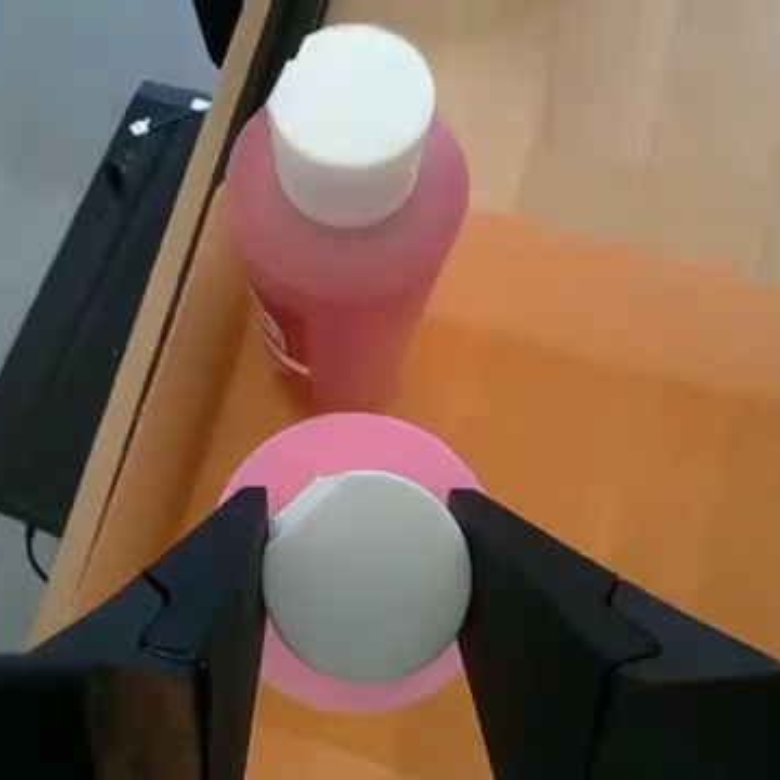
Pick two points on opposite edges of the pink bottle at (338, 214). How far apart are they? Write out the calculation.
True size: about 4.7 cm
Edges: (229, 171), (444, 256)
Size in the image = sqrt((444 - 229)^2 + (256 - 171)^2) = 231 px
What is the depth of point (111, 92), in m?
1.320
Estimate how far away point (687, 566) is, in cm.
24.9
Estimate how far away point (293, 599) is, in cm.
8.6
